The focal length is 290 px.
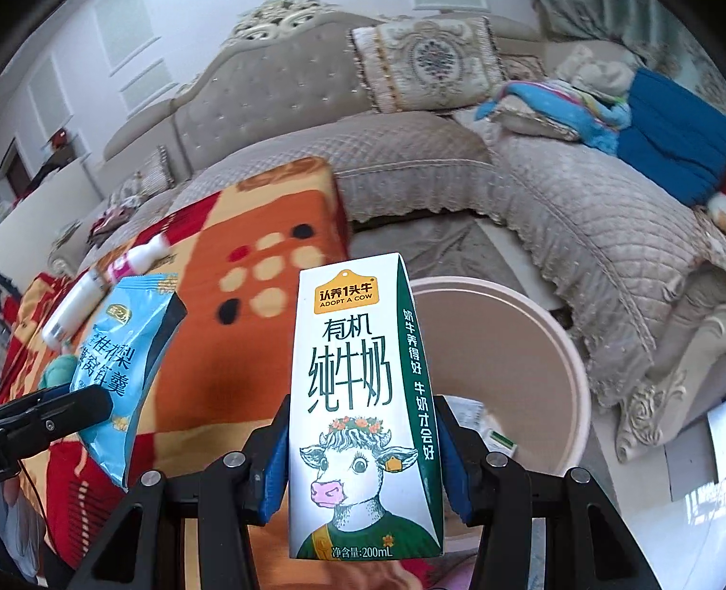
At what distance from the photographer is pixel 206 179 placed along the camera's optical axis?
1085 mm

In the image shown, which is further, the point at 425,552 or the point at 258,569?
the point at 258,569

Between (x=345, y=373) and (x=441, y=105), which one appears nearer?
(x=345, y=373)

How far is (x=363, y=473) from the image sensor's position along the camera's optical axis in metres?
0.073

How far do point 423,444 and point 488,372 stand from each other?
31.7 cm

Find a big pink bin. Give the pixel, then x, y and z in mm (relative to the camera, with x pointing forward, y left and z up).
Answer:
[567,352], at (213, -183, -45)

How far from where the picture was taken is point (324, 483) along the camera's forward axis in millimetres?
73

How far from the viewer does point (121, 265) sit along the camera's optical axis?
0.338 meters

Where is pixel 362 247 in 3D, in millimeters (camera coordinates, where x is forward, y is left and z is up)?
(1081, 3, 177)

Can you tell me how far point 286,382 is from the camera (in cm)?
18.0

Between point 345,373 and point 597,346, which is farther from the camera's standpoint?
point 597,346

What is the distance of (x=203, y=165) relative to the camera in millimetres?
1434

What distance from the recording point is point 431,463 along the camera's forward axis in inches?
2.91

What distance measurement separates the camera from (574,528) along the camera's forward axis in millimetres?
38

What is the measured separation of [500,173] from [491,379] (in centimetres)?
82.1

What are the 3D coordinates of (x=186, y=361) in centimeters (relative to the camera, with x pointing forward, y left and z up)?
(21.5, 15.1, -5.3)

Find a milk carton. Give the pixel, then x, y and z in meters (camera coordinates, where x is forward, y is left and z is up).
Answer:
[356, 410], at (0.086, 0.002, -0.035)

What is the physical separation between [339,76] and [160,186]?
116.7 cm

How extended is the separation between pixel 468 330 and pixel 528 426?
146 mm
